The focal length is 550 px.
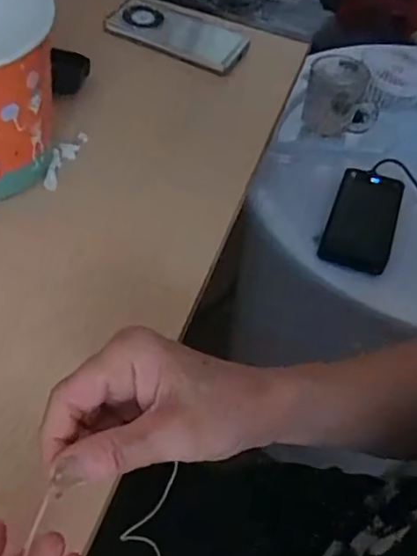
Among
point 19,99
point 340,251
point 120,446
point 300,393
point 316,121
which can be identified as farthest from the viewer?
point 316,121

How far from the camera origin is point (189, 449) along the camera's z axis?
0.881 ft

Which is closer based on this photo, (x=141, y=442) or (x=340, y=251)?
(x=141, y=442)

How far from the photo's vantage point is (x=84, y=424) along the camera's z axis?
0.290 m

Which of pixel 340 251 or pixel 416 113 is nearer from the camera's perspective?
pixel 340 251

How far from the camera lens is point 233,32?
2.284 feet

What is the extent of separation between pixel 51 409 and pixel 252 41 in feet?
1.872

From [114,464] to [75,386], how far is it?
0.044m

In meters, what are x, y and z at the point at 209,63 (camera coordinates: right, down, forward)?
(-0.001, -0.247, 0.658)

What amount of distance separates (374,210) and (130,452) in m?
0.499

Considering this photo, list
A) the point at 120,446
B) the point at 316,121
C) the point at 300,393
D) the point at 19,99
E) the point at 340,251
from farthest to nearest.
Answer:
1. the point at 316,121
2. the point at 340,251
3. the point at 19,99
4. the point at 300,393
5. the point at 120,446

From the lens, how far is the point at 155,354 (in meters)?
0.280

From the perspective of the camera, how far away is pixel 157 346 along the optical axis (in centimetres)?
28.4

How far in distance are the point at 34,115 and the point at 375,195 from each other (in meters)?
0.410

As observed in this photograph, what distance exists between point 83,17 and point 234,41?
182mm

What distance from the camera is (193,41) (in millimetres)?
671

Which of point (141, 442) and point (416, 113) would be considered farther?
point (416, 113)

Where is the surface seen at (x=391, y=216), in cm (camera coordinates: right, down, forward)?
(20.9, -6.9, 66.1)

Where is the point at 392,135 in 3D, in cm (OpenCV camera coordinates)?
(25.2, -19.6, 79.6)

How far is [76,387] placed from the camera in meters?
0.273

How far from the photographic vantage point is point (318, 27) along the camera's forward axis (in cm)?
131.4

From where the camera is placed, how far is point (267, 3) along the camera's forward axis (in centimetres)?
122.4

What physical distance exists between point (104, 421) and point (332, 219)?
0.450m
